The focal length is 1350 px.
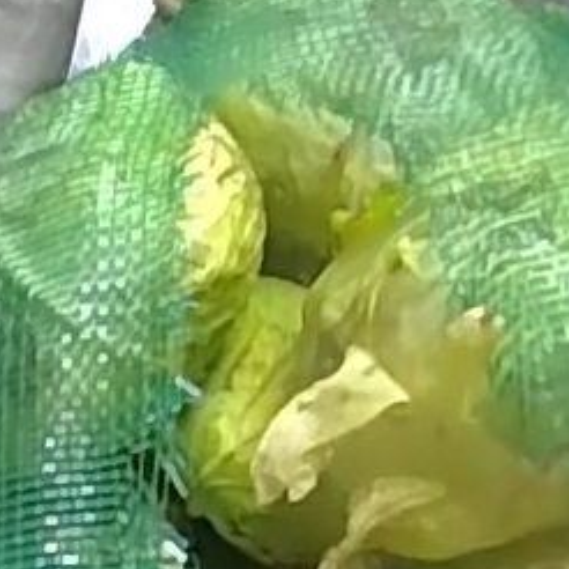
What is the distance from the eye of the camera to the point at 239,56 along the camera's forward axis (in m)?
0.59

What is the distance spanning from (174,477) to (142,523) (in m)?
0.02

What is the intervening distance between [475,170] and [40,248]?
17.1 cm

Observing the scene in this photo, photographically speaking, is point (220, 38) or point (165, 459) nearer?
point (165, 459)

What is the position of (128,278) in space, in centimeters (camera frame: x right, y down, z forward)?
(-6.0, -0.2, 51.7)

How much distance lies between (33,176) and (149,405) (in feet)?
0.39

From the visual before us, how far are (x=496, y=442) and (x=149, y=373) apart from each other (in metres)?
0.13

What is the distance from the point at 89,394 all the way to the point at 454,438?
0.13 meters

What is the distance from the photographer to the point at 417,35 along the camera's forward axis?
0.62m

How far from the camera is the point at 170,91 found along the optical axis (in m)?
0.58

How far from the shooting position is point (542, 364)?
0.45 metres

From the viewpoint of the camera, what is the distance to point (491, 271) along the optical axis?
0.47 metres

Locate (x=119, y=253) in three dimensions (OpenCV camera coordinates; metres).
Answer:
(-0.064, -0.012, 0.521)

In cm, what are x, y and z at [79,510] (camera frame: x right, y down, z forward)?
(-7.3, 8.0, 48.0)

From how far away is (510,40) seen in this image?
0.66m

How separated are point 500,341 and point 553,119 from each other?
10.8cm

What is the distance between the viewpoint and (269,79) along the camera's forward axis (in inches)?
23.01

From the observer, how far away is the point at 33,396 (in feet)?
1.66

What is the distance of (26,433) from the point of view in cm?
50.0
